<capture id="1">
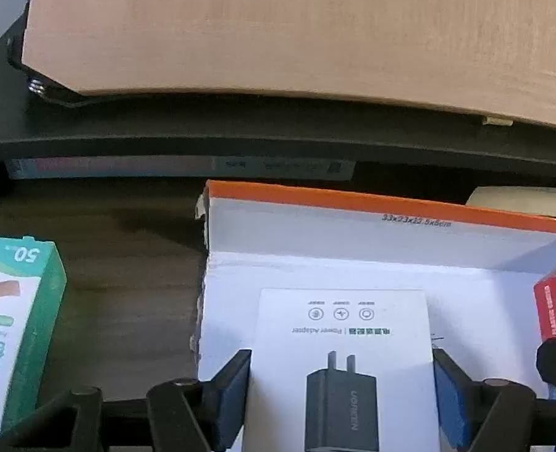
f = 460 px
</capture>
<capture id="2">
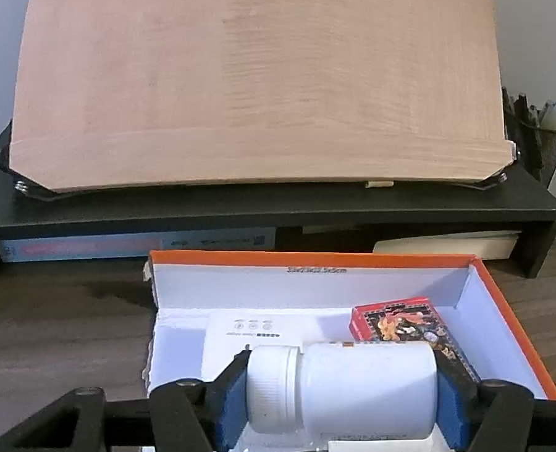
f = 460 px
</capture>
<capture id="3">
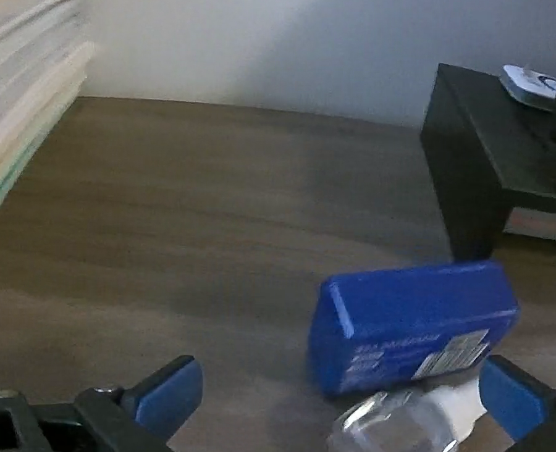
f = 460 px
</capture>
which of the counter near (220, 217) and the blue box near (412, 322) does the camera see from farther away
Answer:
The counter.
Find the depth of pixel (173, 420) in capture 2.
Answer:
0.086 m.
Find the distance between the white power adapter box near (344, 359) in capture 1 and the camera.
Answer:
0.132 m.
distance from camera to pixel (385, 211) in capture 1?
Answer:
0.232 m.
